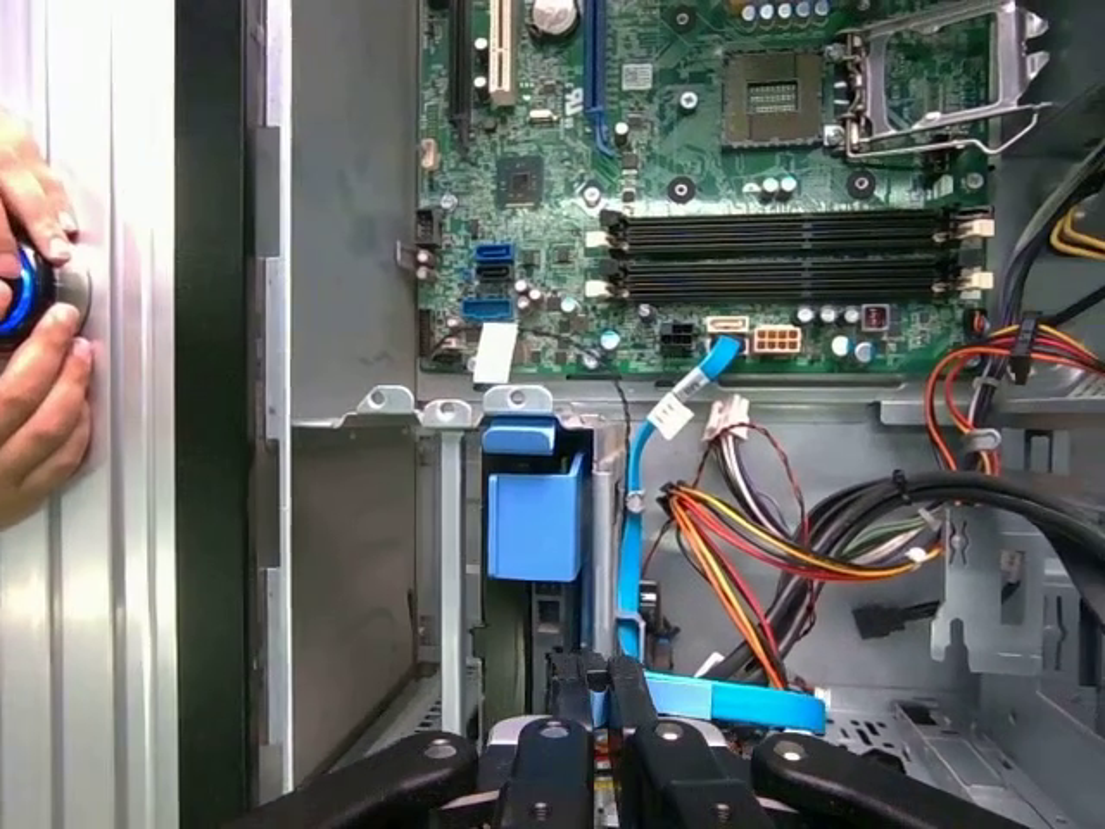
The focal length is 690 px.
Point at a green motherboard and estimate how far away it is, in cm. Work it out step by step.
Location: (708, 125)
Endpoints: (420, 188), (988, 188)
Size in pixels = 988 - 420 = 568 px
Real size ≈ 24.4 cm
Depth = focal length * real size / size in pixels = 690 * 24.4 / 568 = 29.6 cm
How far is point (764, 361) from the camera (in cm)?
29.5
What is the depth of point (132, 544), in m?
0.364
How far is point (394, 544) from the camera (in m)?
0.301
